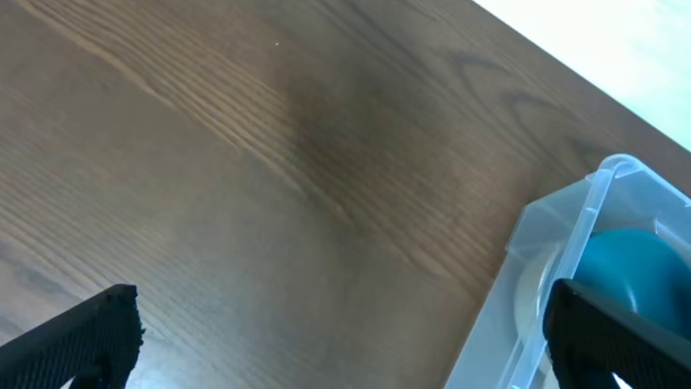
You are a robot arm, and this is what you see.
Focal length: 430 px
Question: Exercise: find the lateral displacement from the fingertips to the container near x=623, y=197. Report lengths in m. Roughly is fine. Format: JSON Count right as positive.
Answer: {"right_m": 0.28}

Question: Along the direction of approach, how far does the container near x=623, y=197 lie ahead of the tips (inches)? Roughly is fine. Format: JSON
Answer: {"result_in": 11}

